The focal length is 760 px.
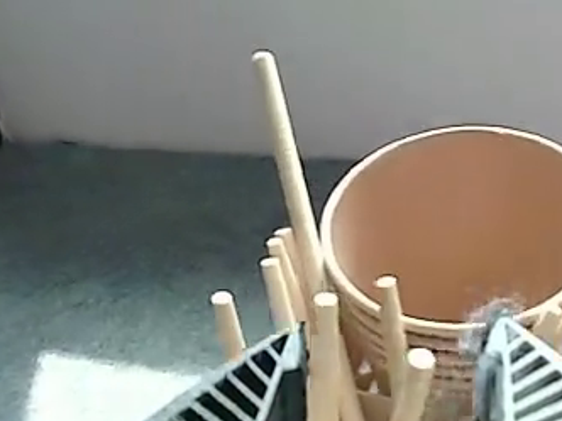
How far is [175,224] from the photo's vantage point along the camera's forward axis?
0.516 meters

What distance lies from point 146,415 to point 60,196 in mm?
223

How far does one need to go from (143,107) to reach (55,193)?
0.089 metres

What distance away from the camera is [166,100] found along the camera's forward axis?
1.821 ft

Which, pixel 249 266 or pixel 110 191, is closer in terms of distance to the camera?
pixel 249 266

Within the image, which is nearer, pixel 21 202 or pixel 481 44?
pixel 481 44

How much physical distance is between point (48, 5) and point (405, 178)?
14.88 inches

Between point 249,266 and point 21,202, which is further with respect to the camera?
point 21,202

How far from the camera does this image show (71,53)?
0.555 m

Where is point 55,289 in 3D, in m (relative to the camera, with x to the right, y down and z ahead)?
(-0.139, 0.049, 0.488)

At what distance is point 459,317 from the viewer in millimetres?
270

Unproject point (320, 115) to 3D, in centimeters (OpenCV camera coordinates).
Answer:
(2.7, -6.4, 51.6)

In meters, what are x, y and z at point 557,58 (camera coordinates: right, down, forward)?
(0.159, -0.088, 0.431)

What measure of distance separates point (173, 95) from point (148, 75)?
2.2cm

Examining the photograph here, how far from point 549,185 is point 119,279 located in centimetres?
32.6

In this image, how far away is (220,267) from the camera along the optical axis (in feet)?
1.554

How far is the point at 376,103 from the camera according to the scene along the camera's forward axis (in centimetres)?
49.4

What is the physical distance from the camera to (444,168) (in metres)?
0.234

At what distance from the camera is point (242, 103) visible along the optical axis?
1.745 feet

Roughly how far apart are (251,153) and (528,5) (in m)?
0.226

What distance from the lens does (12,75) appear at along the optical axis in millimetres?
590
